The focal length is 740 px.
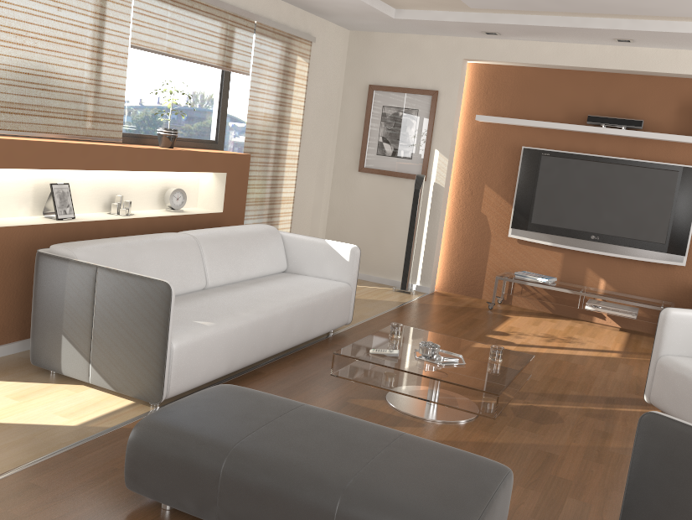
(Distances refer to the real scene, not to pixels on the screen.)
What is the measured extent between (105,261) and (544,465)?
247 centimetres

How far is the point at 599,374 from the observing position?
5.29m

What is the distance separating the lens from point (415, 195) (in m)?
7.20

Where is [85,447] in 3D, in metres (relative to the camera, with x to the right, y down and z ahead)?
(-1.11, 0.80, 3.16)

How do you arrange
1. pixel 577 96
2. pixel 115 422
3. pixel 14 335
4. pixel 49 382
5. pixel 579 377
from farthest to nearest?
pixel 577 96 → pixel 579 377 → pixel 14 335 → pixel 49 382 → pixel 115 422

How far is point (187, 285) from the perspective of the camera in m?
4.55

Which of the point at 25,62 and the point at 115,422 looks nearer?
the point at 115,422

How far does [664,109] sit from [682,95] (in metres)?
0.18

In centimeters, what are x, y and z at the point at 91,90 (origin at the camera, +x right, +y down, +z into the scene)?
(-155, -103, 451)

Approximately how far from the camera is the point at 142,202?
17.7ft

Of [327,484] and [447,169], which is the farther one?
[447,169]

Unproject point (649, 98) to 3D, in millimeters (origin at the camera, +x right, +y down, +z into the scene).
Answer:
(2731, -1451, 6695)

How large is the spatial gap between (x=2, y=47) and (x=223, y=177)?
2188 millimetres

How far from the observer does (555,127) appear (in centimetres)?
687

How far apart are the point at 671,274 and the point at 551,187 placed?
4.35 ft

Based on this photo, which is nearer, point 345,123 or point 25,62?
point 25,62

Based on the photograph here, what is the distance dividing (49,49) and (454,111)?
4078 millimetres

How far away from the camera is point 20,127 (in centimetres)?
409

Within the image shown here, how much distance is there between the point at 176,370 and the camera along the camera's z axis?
363cm

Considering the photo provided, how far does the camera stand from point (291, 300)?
15.4 ft

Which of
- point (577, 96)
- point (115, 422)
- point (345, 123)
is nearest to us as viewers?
point (115, 422)

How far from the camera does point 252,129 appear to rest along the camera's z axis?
20.4 ft

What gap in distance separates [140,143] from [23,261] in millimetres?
1469
